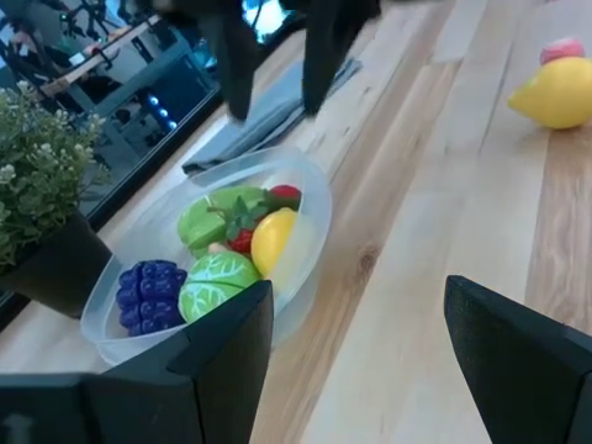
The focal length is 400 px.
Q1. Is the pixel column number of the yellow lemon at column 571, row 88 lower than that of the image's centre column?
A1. No.

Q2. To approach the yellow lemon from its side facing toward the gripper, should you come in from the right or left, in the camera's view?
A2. Left.

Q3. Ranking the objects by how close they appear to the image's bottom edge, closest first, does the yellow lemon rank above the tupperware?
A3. No.

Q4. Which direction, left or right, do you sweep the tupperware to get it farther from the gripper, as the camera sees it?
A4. Left.

